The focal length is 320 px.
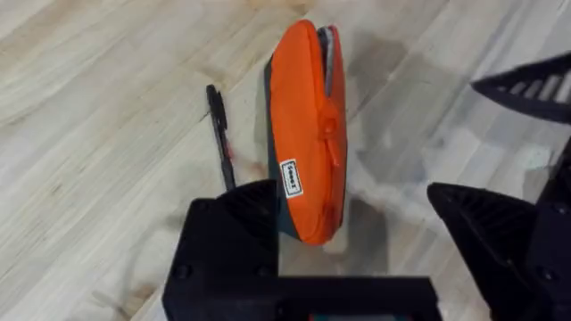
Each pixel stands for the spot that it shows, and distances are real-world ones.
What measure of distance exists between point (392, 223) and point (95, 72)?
1.251ft

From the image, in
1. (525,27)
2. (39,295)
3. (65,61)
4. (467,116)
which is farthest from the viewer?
(525,27)

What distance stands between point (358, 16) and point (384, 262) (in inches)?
12.61

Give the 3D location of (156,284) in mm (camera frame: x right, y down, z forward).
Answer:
(-126, 121, 324)

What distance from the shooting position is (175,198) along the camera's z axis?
1.141 feet

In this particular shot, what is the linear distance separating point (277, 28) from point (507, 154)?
33.8 cm

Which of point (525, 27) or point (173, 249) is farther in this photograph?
point (525, 27)

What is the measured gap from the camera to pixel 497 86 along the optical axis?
0.898 ft

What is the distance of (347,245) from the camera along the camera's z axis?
14.21 inches

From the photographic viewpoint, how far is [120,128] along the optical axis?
35.8cm

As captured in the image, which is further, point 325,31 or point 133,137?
point 133,137

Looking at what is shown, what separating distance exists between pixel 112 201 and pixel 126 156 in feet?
0.164

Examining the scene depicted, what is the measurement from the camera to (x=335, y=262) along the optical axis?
0.354 m

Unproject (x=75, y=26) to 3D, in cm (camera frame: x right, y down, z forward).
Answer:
(-24.4, -16.2, 38.1)

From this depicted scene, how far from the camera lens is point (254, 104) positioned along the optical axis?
38.7cm

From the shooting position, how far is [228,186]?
1.146 ft

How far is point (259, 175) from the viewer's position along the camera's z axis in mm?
366
